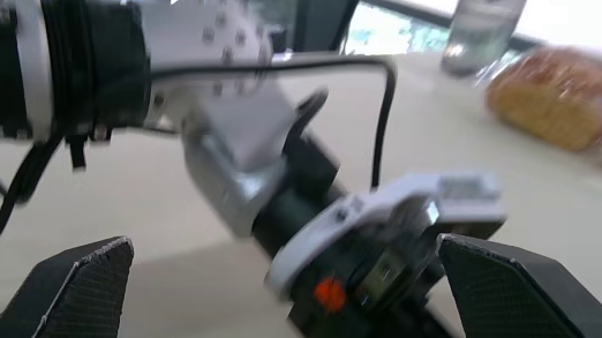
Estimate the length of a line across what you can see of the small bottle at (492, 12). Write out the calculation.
True span ≈ 7.9 cm
Edges: (460, 1), (518, 21)
Apparent span = √((518 - 460)² + (21 - 1)²) = 61 px
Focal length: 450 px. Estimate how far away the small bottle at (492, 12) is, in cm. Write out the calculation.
Distance from the camera = focal length · true span / apparent span = 450 · 7.9 / 61 = 58.3 cm
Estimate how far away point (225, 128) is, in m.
0.224
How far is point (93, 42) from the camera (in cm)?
19.1
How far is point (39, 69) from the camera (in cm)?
18.1
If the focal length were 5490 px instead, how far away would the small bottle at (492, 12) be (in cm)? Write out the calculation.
Distance from the camera = focal length · true span / apparent span = 5490 · 7.9 / 61 = 711.0 cm
